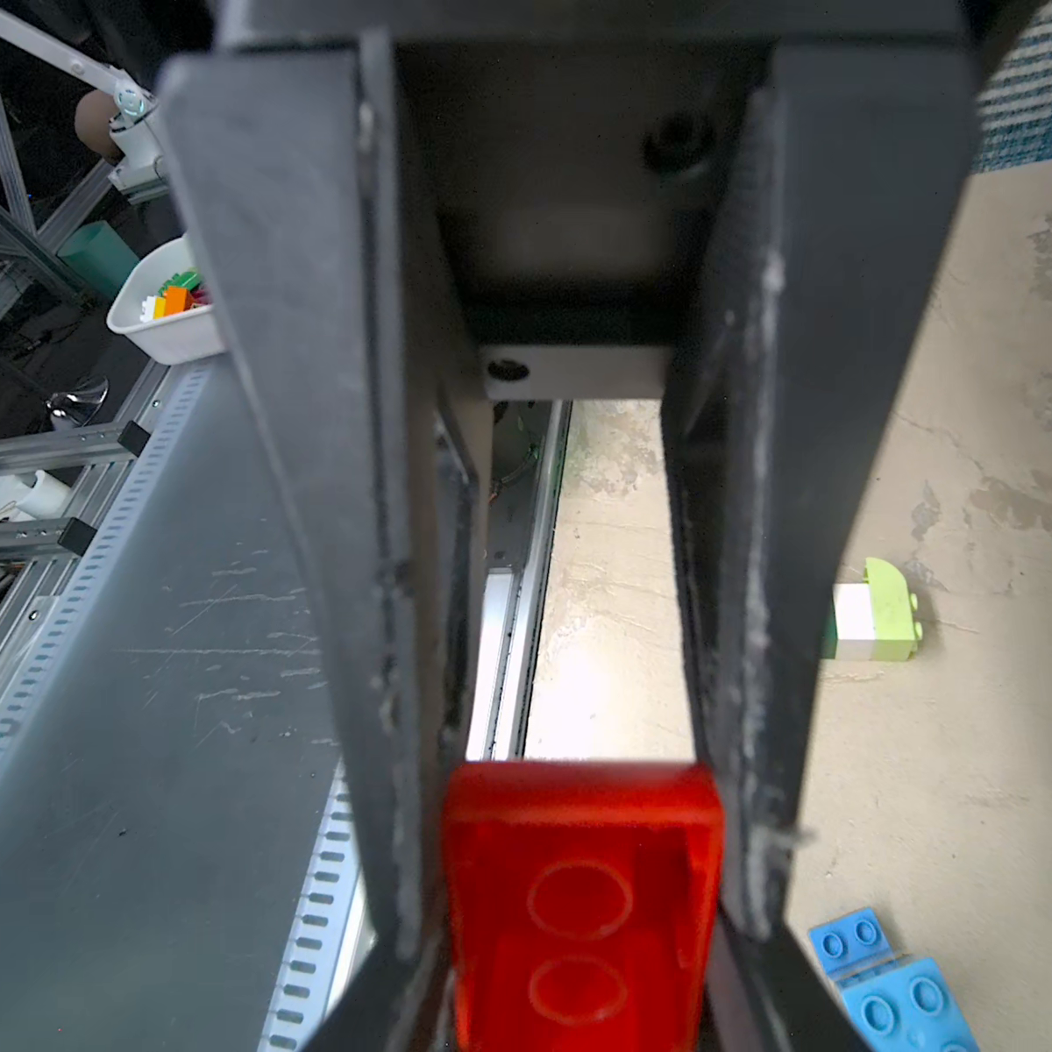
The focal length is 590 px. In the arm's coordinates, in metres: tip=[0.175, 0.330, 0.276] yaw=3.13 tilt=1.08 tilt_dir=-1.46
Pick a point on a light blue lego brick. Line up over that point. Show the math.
Light blue lego brick: at (902, 1010)
Going straight down, the gripper lands at: (692, 926)
Gap right in the image ≈ 0.083 m
Gap up in the image ≈ -0.029 m
Image right, in the arm's axes = (cos(yaw), sin(yaw)) = (cos(3.13), sin(3.13)) = (-1.000, 0.012)
Image up, in the arm's axes = (-sin(yaw), cos(yaw)) = (-0.012, -1.000)
Move = gap right × image right + gap up × image up = 0.083 × (-1.000, 0.012) + (-0.029) × (-0.012, -1.000) = (-0.083, 0.030) m
New position = tip + move = (0.175, 0.330) + (-0.083, 0.030) = (0.092, 0.360) m
Length of the move = √((-0.083)² + 0.030²) = 0.088 m
Lined up already (within 0.02 m)? 0.088 ≥ 0.02, so no
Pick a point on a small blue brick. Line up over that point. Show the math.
Small blue brick: at (849, 944)
Going straight down, the gripper lands at: (692, 926)
Gap right in the image ≈ 0.073 m
Gap up in the image ≈ -0.008 m
Image right, in the arm's axes = (cos(yaw), sin(yaw)) = (cos(3.13), sin(3.13)) = (-1.000, 0.012)
Image up, in the arm's axes = (-sin(yaw), cos(yaw)) = (-0.012, -1.000)
Move = gap right × image right + gap up × image up = 0.073 × (-1.000, 0.012) + (-0.008) × (-0.012, -1.000) = (-0.073, 0.009) m
New position = tip + move = (0.175, 0.330) + (-0.073, 0.009) = (0.102, 0.339) m
Length of the move = √((-0.073)² + 0.009²) = 0.074 m
Lined up already (within 0.02 m)? 0.074 ≥ 0.02, so no
